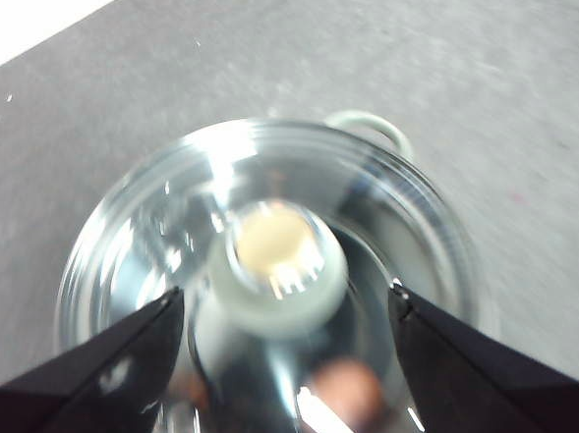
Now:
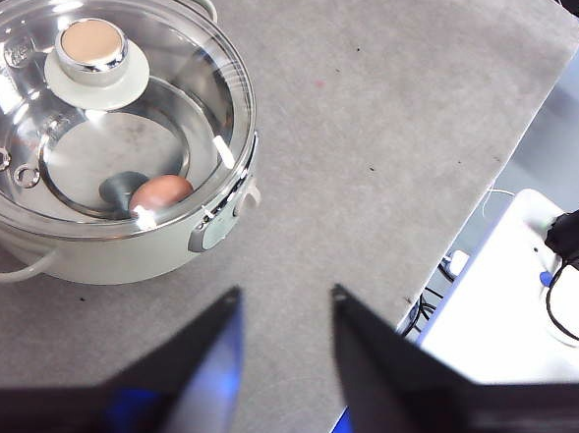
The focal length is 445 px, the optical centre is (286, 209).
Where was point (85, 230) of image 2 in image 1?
out of view
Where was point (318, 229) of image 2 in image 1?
hidden
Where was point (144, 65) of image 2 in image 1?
[340, 256]
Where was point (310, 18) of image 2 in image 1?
[495, 111]
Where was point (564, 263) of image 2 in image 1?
out of view
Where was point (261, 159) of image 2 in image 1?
hidden
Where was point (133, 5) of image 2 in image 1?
[306, 150]
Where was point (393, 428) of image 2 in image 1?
on the gripper
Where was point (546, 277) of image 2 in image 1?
out of view
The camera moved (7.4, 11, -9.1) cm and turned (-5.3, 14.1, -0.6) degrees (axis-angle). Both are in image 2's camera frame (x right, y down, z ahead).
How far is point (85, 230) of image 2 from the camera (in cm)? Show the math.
Same point in image 1: out of view, so can't triangulate
Depth by eye: about 30.7 cm
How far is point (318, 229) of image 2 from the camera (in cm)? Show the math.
Same point in image 1: hidden, so can't triangulate
Depth by eye: about 49.8 cm
